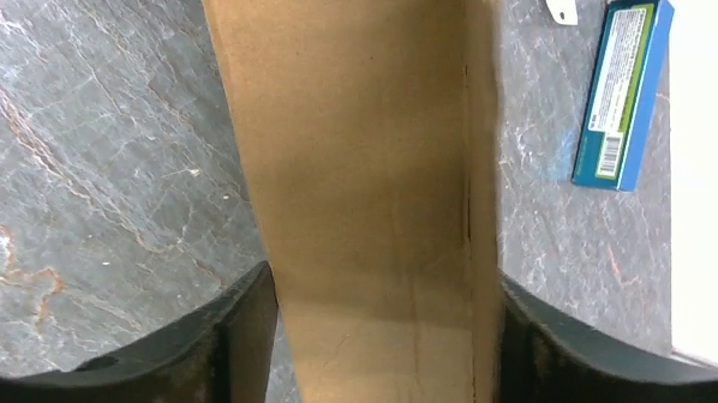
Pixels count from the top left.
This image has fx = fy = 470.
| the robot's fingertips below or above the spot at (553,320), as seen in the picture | above |
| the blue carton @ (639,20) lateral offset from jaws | right by 25.4cm |
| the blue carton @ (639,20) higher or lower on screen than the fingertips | higher |
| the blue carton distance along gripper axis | 34.4cm |
